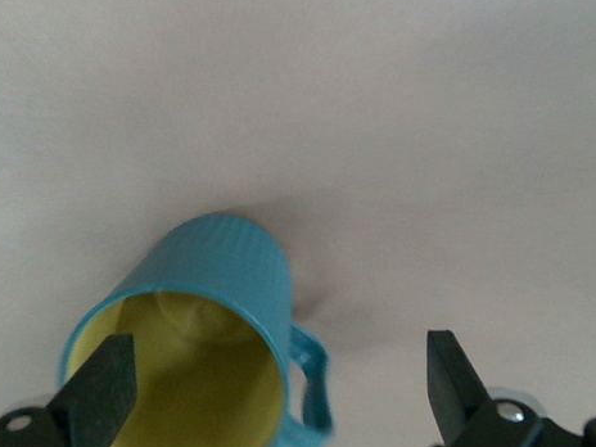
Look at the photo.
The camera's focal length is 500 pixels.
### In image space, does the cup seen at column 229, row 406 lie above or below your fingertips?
The cup seen at column 229, row 406 appears below the fingertips in the photo.

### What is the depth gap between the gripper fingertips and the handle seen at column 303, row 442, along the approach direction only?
Counting only the direction the gripper points, the handle seen at column 303, row 442 is ahead of the jaw tips by 0.075 metres.

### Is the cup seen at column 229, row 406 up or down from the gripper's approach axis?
To aim directly at the cup seen at column 229, row 406, the end effector must shift, in its own frame, down.

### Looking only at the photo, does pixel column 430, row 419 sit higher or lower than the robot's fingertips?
In the photo, pixel column 430, row 419 appears lower than the robot's fingertips.

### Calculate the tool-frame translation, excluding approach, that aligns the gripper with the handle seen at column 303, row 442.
To center the handle seen at column 303, row 442 on the tool axis, the gripper moves 0.006 metres to the right and 0.093 metres down.

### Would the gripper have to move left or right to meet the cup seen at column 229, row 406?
To grasp the cup seen at column 229, row 406, the jaws have to slide left.

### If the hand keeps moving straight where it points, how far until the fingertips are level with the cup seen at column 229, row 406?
Measured along the approach axis, the fingertips are short of the cup seen at column 229, row 406 by 0.057 metres.

